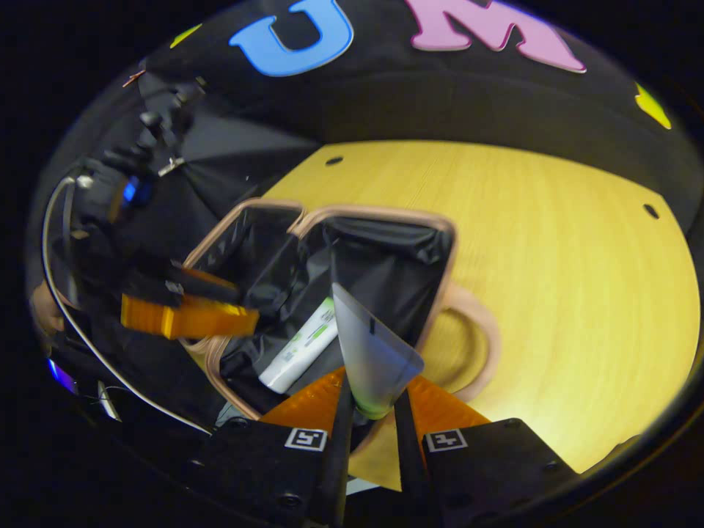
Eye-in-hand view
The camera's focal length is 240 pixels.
Query: I want to know how far point [223, 389] is from the camera. [mm] Answer in a sentence.
Result: From the viewpoint of this photo, point [223, 389] is 193 millimeters away.
Query: Say how far the yellow wooden table at [559, 256] is from point [371, 249]. [mm] Answer in a sentence.
Result: The segment joining the yellow wooden table at [559, 256] and point [371, 249] has a length of 289 millimeters.
Query: Find the depth of the yellow wooden table at [559, 256]. [mm] Answer in a sentence.
Result: The estimated depth of the yellow wooden table at [559, 256] from the camera is 242 millimeters.
Query: How far back from the lens is point [405, 419]? [mm] Answer in a sentence.
Result: Seen from the camera, point [405, 419] lies at a depth of 76 millimeters.
